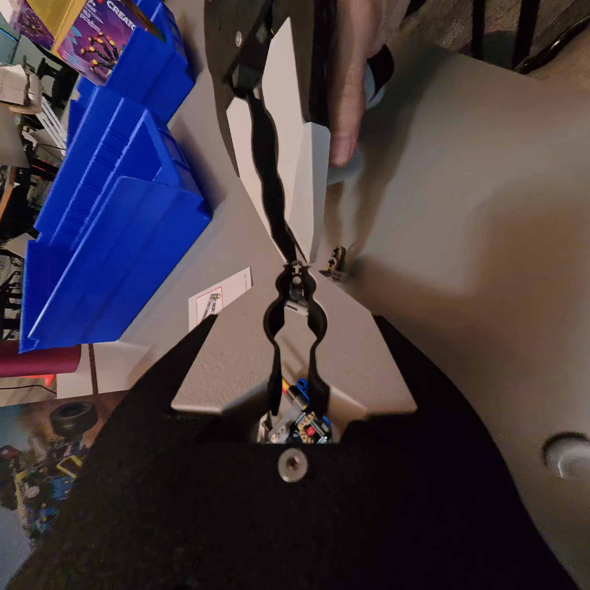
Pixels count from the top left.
The depth at the point at (164,208) is 25.6 cm.
Of the point at (561,360) and the point at (44,511), the one sitting further away is the point at (44,511).
The point at (45,110) sits 84.1 cm from the camera.
Between the point at (561,360) and the point at (164,208), the distance is 32.0 cm.
